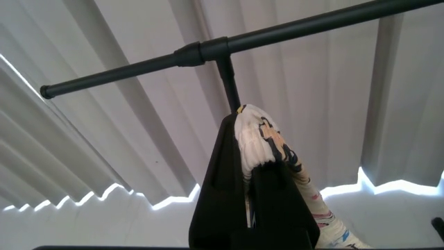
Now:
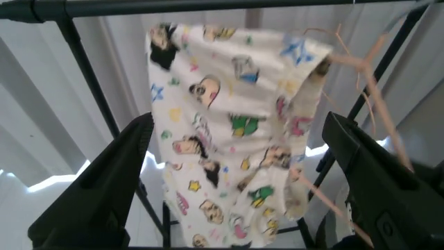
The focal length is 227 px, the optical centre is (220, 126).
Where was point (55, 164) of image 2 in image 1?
[172, 187]
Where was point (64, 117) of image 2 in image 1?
[181, 144]
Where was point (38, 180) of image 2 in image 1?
[159, 200]
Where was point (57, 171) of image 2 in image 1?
[174, 193]
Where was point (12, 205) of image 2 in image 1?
[142, 221]
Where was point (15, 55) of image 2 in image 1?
[149, 94]
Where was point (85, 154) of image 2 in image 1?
[196, 179]
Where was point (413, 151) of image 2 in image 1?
out of view
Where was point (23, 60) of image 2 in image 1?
[153, 97]
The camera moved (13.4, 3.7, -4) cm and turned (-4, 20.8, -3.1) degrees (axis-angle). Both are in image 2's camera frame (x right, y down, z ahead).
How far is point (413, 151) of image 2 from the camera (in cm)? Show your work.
Same point in image 1: out of view, so can't triangulate
Depth by eye ≈ 144.8 cm
